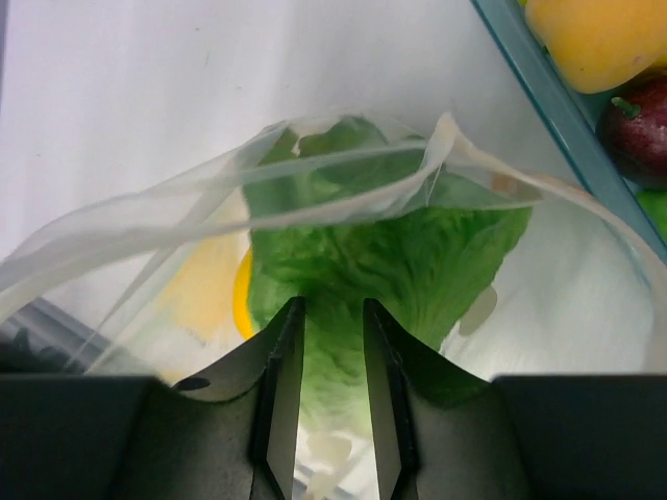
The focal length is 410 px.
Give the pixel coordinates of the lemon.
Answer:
(242, 302)

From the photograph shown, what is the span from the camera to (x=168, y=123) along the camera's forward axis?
1.279 ft

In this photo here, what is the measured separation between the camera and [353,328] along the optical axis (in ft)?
0.54

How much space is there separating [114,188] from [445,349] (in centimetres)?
37.1

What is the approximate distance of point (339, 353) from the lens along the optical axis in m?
0.17

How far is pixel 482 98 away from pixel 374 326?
0.705 feet

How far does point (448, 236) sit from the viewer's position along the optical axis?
169 mm

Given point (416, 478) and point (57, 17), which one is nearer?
point (416, 478)

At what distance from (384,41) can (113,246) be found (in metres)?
0.35

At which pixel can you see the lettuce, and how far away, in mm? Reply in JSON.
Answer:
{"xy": [396, 251], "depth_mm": 163}

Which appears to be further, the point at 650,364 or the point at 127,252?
the point at 127,252

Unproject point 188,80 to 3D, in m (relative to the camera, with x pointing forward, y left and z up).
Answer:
(0.375, 0.139, 0.161)

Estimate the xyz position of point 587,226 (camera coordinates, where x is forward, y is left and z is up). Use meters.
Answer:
(0.249, -0.153, 0.017)

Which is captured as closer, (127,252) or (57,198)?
(127,252)

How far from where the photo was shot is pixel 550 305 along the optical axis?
0.858 ft

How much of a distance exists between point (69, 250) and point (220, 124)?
0.847 ft

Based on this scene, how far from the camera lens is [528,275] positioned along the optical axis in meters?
0.27

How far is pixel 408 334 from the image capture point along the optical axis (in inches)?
4.12

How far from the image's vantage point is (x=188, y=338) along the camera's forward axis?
1.350 feet
